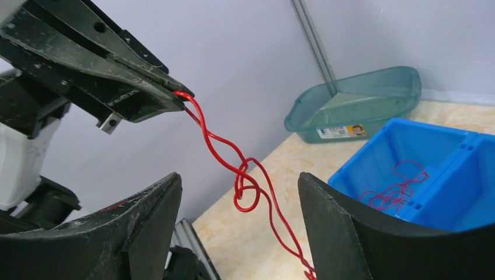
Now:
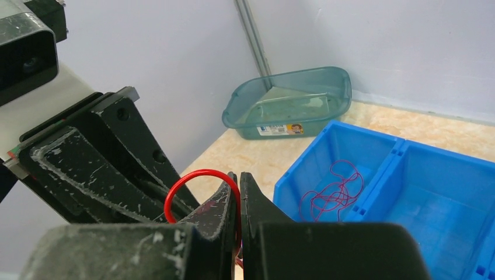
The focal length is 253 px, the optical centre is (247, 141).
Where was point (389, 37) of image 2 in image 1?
[464, 25]
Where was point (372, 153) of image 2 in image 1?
[440, 150]
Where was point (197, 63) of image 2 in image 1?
[262, 74]
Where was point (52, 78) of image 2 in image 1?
moved
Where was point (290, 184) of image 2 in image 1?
[345, 181]
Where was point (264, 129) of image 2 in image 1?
[324, 131]
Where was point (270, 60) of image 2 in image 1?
[334, 67]
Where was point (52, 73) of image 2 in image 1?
moved
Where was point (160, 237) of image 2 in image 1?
on the gripper
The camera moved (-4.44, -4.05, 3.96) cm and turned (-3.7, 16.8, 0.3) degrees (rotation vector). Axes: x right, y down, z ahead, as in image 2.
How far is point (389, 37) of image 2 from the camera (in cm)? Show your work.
Same point in image 1: (464, 25)
Lens distortion: small
With the camera's turn undone = (464, 25) rotated by (3.7, -16.8, -0.3) degrees = (362, 26)
Disparity in x = 362 - 389 = -27 px
Pixels from centre = 362 - 247 = 115 px
Depth = (focal length × move right - pixels from centre × move ahead) / disparity = (253 × (-4.44) - 115 × 3.96) / (-27) = (-1123.32 - 455.4) / (-27) = -1578.72 / (-27) = 58.5 cm
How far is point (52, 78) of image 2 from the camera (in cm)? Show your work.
Same point in image 1: it moved, so can't triangulate
Depth by eye ≈ 13.9 cm
